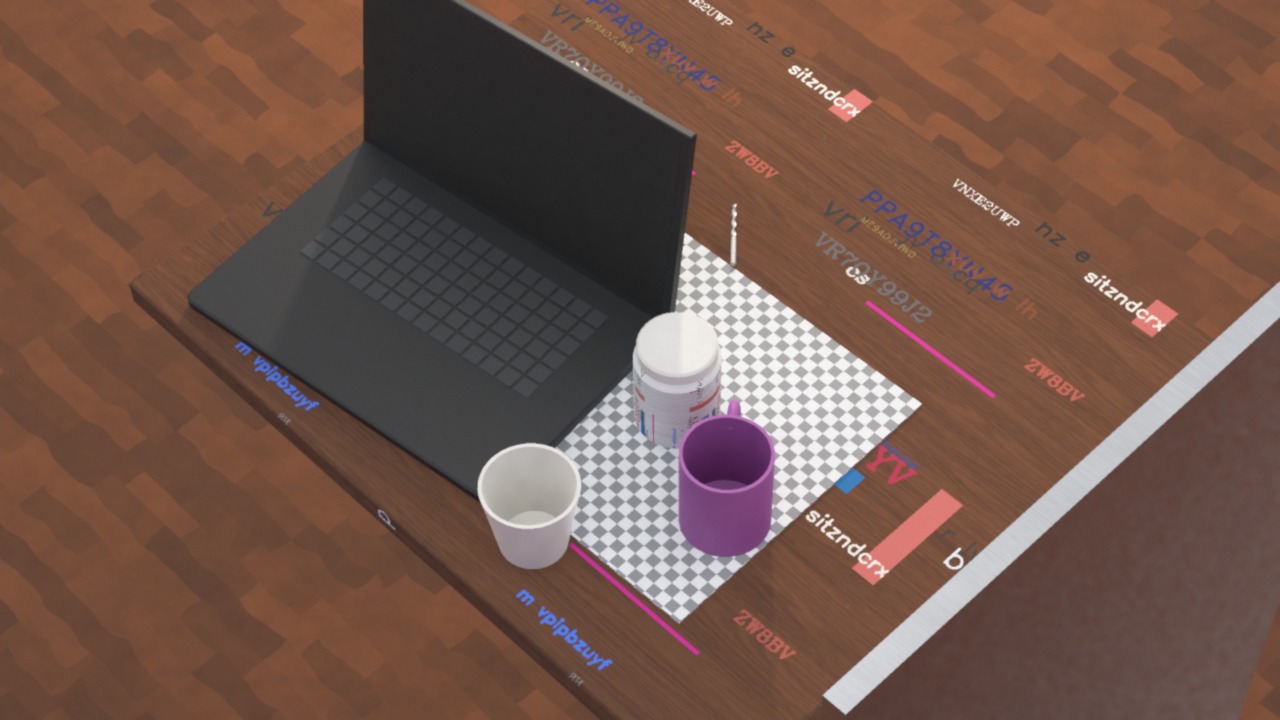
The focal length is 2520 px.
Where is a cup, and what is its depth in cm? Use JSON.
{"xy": [530, 502], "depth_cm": 206.9}
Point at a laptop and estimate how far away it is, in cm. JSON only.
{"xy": [468, 244], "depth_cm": 224.0}
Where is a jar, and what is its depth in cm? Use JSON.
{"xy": [675, 376], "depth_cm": 203.6}
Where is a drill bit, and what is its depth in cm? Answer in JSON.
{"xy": [733, 237], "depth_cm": 225.2}
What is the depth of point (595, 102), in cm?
207.6
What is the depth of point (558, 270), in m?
2.221
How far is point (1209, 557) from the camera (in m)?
2.070
